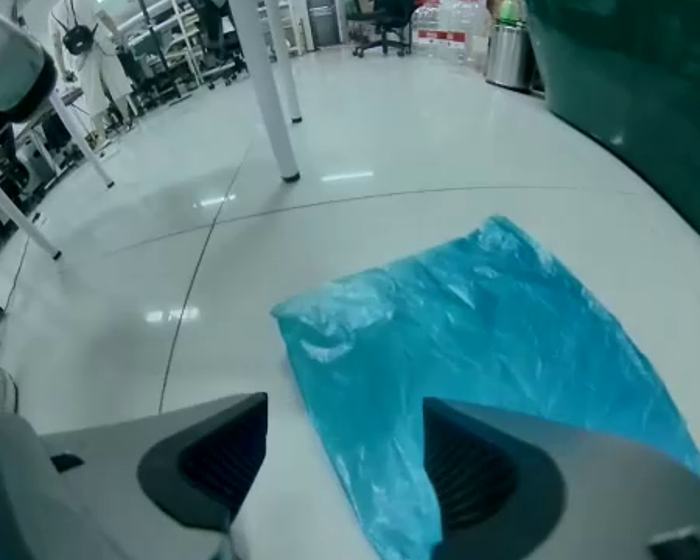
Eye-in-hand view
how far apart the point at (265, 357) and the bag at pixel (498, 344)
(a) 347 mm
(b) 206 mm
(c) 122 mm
(b) 206 mm
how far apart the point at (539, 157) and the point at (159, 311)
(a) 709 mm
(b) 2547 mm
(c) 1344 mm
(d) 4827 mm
(a) 709 mm
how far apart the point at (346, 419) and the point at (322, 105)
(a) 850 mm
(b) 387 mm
(a) 850 mm
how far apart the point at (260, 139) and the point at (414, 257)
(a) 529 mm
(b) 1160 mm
(a) 529 mm
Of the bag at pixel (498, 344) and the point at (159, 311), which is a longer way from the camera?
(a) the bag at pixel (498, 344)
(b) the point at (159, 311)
(b) the point at (159, 311)
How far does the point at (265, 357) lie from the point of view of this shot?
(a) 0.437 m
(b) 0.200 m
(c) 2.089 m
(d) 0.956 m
(b) 0.200 m
